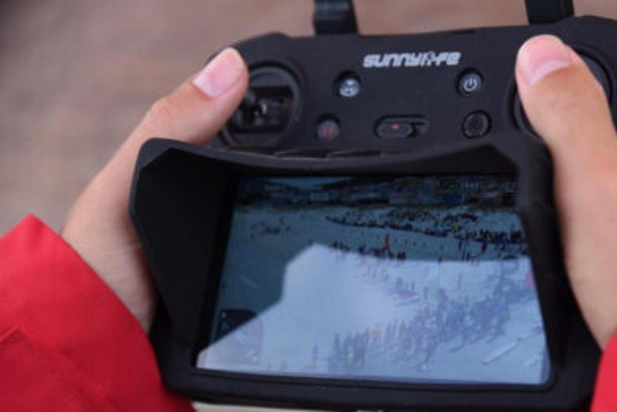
[INFO] true distance the black controller body at [439, 90] to the screen display at [377, 283]: 8.0 centimeters
[INFO] the screen display at [377, 283] range from camera: 53.0 centimeters
[INFO] the black controller body at [439, 90] depth estimate: 55.4 centimeters
